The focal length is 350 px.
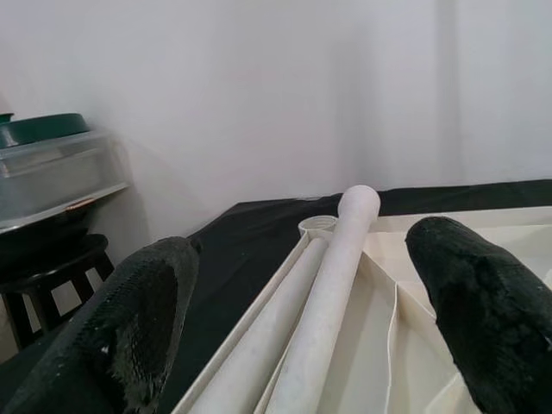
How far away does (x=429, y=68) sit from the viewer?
1.717 ft

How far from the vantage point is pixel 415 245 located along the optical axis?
9.6 centimetres

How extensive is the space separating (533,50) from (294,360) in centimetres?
51.5

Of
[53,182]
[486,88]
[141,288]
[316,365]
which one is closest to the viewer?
[141,288]

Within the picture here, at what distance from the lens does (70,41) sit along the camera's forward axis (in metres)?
0.79

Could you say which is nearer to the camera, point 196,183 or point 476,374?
point 476,374

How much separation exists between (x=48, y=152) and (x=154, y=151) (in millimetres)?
211

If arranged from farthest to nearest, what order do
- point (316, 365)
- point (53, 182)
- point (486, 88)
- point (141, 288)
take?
point (53, 182) → point (486, 88) → point (316, 365) → point (141, 288)

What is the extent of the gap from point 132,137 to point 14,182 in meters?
0.25

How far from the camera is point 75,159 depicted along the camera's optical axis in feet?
2.53

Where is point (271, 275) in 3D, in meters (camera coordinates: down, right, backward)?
(0.091, -0.008, -0.444)

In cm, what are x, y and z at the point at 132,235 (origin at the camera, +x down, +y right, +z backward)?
(8.8, -39.3, -94.2)

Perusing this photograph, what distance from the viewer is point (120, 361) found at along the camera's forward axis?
2.38 inches

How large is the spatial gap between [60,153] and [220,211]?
1.184 ft

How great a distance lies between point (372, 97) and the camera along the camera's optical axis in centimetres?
56.9

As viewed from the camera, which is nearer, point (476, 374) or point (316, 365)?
point (476, 374)

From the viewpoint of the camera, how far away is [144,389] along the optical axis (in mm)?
66

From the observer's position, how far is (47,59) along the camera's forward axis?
83.0 centimetres

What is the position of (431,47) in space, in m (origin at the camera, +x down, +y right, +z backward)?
(-0.231, 0.227, -0.514)

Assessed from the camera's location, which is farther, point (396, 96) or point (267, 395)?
point (396, 96)

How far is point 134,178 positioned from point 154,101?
206mm

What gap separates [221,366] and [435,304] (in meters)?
0.18

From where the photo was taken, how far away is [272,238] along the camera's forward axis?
55.5cm
